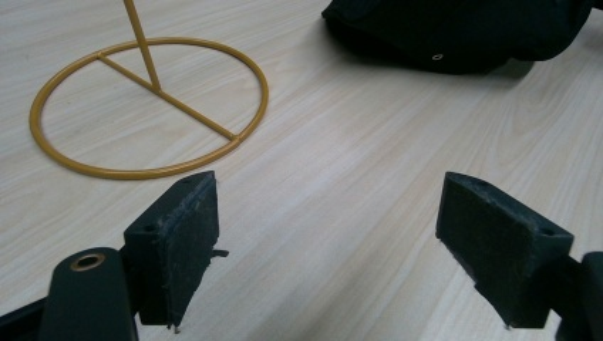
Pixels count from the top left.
Q: Could you figure out which of the point at (289, 188) and the point at (285, 284) is farther away?
a) the point at (289, 188)
b) the point at (285, 284)
A: a
Q: What's the z-distance of the point at (359, 253) from the camera?
a) 6.4 in
b) 2.0 in
c) 3.6 in
d) 1.2 in
A: a
Q: Of the point at (505, 216) and the point at (206, 320), is the latter farther from the camera?
a) No
b) Yes
A: b
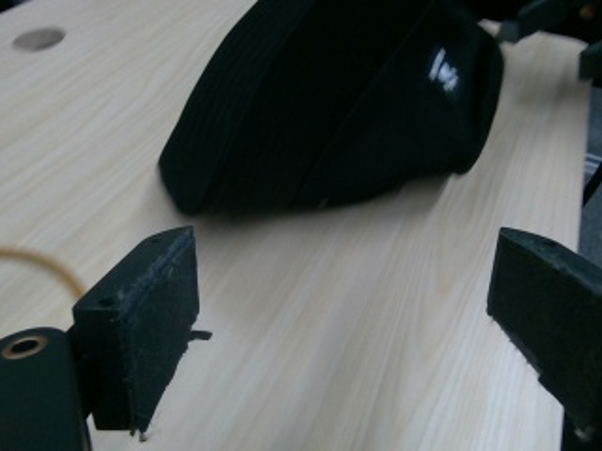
Q: Could you figure out which of the point at (503, 93) and the point at (382, 389) is farther away?
a) the point at (382, 389)
b) the point at (503, 93)
A: b
Q: What's the z-distance of the point at (533, 312) from the camera?
a) 1.0 in
b) 0.6 in
c) 3.3 in
d) 1.8 in
A: c
